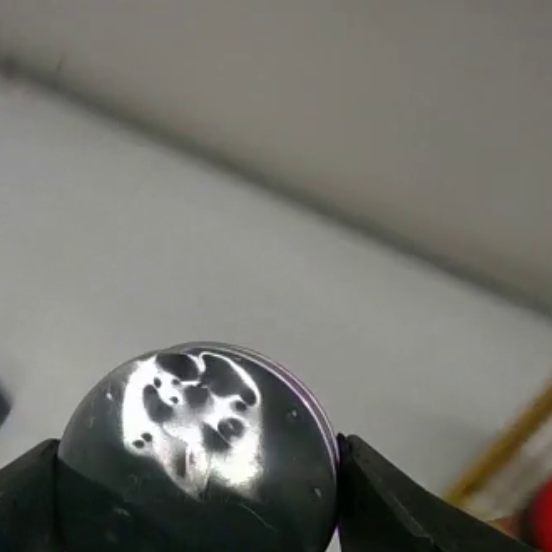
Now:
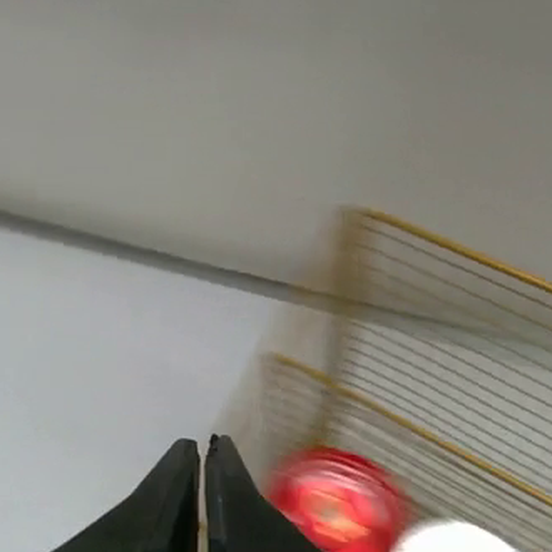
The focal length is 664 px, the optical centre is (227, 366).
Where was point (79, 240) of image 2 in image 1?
[278, 191]
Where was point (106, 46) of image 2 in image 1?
[388, 8]
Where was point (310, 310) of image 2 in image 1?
[505, 308]
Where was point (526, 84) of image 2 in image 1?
out of view
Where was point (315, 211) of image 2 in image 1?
[546, 213]
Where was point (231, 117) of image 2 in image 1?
[495, 105]
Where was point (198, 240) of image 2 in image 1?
[403, 215]
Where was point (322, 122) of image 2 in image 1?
out of view
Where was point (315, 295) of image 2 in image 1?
[510, 294]
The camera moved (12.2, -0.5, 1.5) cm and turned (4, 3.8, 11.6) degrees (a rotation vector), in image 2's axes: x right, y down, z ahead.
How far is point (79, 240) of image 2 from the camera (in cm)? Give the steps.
In image 1: (278, 191)
Lens distortion: small
With the camera's turn undone = (278, 191) rotated by (-4, -3.8, -11.6) degrees = (203, 238)
Disparity in x = 203 - 79 = 124 px
Pixels from centre = 203 - 227 = -24 px
Depth = (focal length * move right - pixels from centre * move ahead) / disparity = (664 * 12.2 - (-24) * 1.5) / 124 = (8100.8 - (-36)) / 124 = 8136.8 / 124 = 65.6 cm
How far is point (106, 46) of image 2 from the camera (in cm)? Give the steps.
In image 1: (388, 8)
Lens distortion: small
With the camera's turn undone = (388, 8) rotated by (-4, -3.8, -11.6) degrees = (271, 49)
Disparity in x = 271 - 106 = 165 px
Pixels from centre = 271 - 227 = 44 px
Depth = (focal length * move right - pixels from centre * move ahead) / disparity = (664 * 12.2 - 44 * 1.5) / 165 = (8100.8 - 66) / 165 = 8034.8 / 165 = 48.7 cm
